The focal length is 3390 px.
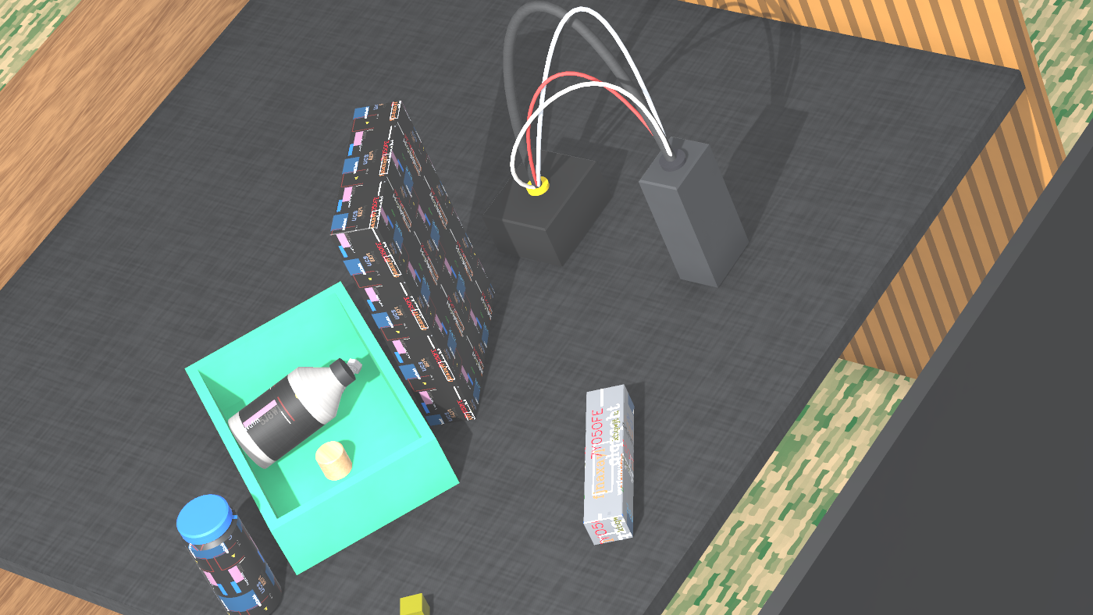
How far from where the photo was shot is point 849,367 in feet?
14.67

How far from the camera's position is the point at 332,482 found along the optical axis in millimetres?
3697

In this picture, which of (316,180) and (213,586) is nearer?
(213,586)

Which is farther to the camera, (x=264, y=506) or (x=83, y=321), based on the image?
(x=83, y=321)

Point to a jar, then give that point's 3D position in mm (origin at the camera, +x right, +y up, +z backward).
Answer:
(228, 556), at (-331, -259, -3518)

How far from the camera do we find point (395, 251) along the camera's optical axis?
11.585 feet

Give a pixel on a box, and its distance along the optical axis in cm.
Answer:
(413, 263), 357.9 cm

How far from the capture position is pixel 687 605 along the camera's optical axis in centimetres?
428.1

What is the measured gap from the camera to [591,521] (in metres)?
3.49

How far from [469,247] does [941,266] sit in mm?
712

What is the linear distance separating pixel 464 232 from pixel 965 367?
2.098 ft

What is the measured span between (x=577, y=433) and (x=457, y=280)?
223 mm

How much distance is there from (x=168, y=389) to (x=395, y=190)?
485 mm

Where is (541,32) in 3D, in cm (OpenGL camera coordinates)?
(-0.6, 33.5, -411.7)

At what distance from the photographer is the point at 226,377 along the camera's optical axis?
3.81m

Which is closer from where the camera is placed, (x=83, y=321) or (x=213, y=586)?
(x=213, y=586)

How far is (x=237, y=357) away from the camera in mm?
3798

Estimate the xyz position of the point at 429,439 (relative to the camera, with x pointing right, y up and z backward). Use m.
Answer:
(-0.125, -0.140, -3.591)

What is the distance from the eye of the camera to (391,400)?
12.322ft
